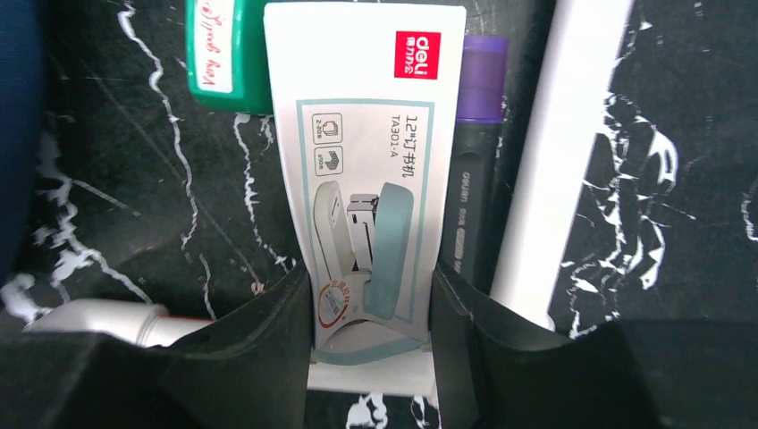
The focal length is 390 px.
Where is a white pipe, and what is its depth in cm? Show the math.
Pixel: (545, 152)
Opposite edges: (524, 148), (588, 164)
Span in the image = sqrt((588 - 524)^2 + (164 - 148)^2) = 66 px
Real span ≈ 2.5 cm
Distance from the camera = focal length * real span / span in the image = 390 * 2.5 / 66 = 14.8 cm
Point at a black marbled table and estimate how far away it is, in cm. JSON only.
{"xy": [670, 223], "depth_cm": 18.8}
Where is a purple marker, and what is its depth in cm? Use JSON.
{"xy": [469, 179], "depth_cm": 16.1}
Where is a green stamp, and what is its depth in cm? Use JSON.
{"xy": [228, 54], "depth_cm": 11.0}
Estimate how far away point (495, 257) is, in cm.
18.5
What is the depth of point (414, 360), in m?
0.172
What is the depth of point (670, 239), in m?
0.190
